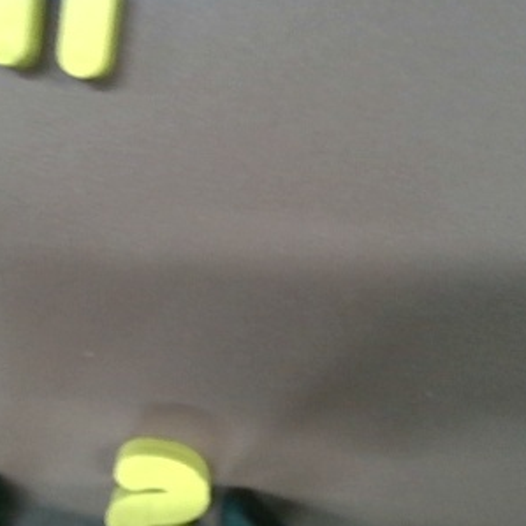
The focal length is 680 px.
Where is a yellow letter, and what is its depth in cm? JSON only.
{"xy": [160, 496], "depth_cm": 13.8}
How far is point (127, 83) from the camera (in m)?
0.128
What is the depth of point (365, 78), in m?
0.123
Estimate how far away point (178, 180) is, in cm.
13.1
